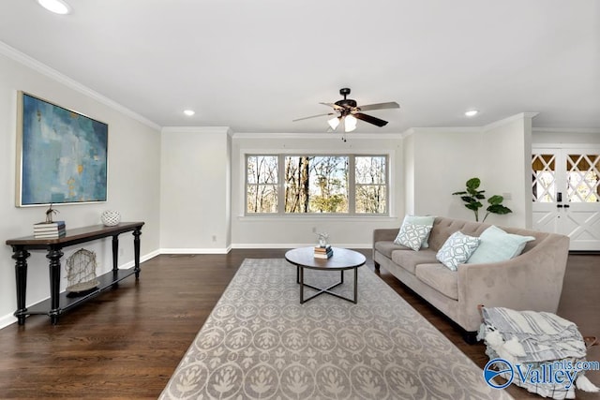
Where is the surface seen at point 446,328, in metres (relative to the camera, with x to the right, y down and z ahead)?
(1.31, 1.15, 2.20)

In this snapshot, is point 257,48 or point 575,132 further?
point 575,132

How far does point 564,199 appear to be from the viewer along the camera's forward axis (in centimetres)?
496

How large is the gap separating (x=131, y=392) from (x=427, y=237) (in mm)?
3427

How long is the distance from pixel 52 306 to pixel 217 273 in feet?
5.82

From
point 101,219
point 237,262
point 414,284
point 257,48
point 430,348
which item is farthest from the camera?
point 237,262

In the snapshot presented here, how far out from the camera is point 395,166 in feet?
17.9

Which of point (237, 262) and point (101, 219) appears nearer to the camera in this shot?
point (101, 219)

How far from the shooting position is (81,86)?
9.83 ft

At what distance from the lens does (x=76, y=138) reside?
293cm

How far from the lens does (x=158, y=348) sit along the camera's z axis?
1.88 metres

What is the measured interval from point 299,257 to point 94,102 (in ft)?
11.0

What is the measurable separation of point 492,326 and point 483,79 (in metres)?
2.68

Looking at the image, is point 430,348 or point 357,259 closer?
point 430,348

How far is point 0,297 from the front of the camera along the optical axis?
2.18 m

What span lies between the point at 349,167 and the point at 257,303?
3.77 m

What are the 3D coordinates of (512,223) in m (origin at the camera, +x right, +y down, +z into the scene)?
(3.78, 0.42, 4.38)

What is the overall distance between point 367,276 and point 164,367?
2.59m

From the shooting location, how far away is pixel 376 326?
2.19 metres

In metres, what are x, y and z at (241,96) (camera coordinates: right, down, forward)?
(-0.80, -1.41, 3.36)

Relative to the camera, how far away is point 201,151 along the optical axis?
485 centimetres

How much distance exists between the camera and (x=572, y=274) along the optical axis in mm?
3678

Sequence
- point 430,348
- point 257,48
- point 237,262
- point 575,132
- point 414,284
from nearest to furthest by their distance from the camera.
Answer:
point 430,348 < point 257,48 < point 414,284 < point 237,262 < point 575,132
